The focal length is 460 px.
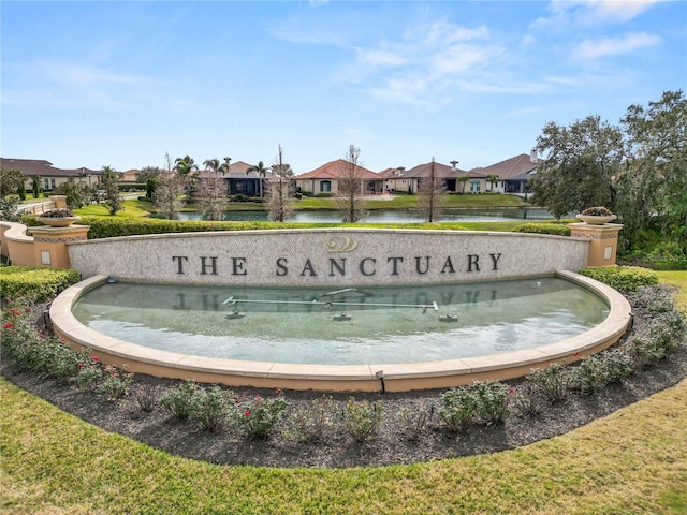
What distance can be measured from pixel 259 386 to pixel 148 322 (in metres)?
4.55

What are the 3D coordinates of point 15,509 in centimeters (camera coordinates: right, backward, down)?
(-294, -412, 226)

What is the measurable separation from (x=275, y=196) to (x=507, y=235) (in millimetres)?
20043

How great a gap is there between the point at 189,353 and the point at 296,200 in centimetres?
4313

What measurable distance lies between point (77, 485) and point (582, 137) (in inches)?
928

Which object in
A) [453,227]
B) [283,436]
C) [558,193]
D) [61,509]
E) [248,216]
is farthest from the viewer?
[248,216]

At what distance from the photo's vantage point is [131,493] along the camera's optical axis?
4.30m

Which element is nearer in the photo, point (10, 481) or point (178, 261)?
point (10, 481)

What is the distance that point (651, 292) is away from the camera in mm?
10625

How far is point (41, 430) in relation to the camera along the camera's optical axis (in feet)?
17.6

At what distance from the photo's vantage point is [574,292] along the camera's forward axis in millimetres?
12445

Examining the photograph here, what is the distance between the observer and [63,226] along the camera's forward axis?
43.8ft

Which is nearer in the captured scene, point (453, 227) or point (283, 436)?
point (283, 436)

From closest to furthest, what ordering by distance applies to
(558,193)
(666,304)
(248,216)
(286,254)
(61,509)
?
(61,509) < (666,304) < (286,254) < (558,193) < (248,216)

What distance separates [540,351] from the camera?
23.3ft

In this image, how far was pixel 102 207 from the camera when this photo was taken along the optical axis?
43.1 m

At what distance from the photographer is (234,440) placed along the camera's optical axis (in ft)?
17.1

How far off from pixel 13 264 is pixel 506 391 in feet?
50.3

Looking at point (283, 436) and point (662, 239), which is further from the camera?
point (662, 239)

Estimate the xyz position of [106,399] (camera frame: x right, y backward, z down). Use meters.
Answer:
(-3.10, -6.02, 1.86)

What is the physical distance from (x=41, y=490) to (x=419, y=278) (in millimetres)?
10861

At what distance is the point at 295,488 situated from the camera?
14.4ft

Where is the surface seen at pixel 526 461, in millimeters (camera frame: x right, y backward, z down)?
(1897, -4762, 2119)
